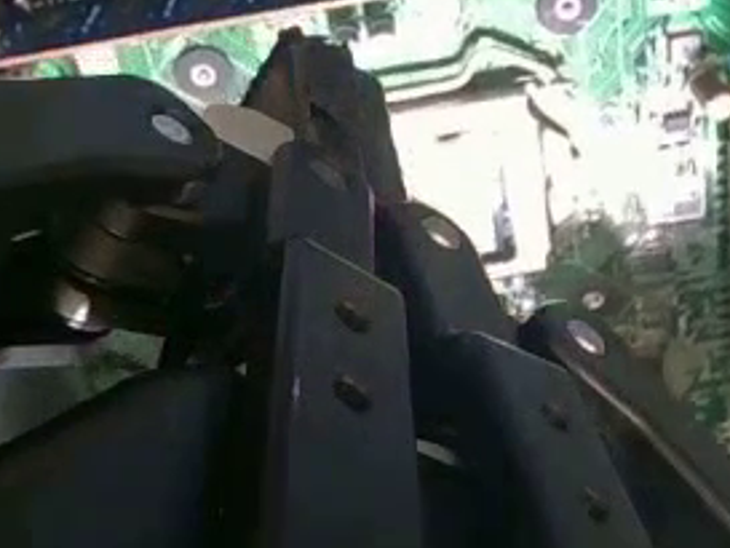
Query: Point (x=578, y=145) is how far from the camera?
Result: 22.9 cm
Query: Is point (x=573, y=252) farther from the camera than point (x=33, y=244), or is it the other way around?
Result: point (x=573, y=252)
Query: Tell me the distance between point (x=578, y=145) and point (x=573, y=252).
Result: 2.9 cm
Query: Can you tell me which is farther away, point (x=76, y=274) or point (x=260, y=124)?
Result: point (x=260, y=124)
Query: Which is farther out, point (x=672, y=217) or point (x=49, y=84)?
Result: point (x=672, y=217)
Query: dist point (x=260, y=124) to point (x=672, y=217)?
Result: 14.0 cm
